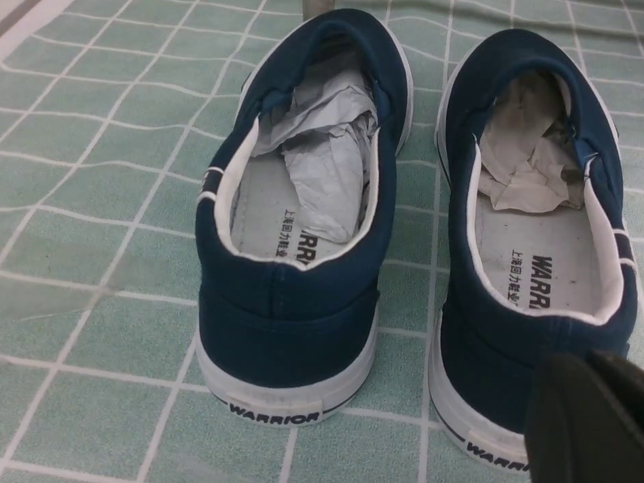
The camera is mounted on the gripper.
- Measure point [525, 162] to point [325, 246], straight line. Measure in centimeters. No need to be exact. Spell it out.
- Eleven centimetres.
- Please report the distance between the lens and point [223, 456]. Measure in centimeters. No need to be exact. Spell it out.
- Twenty-two centimetres.
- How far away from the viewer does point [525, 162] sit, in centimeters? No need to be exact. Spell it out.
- Twenty-nine centimetres.
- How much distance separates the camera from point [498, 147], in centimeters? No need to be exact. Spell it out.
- Twenty-nine centimetres.
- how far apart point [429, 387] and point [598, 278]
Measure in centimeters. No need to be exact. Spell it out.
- Eight centimetres.
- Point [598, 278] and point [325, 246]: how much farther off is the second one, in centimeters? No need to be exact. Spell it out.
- Five centimetres.
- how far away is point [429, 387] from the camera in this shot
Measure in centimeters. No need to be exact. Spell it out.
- Twenty-four centimetres.
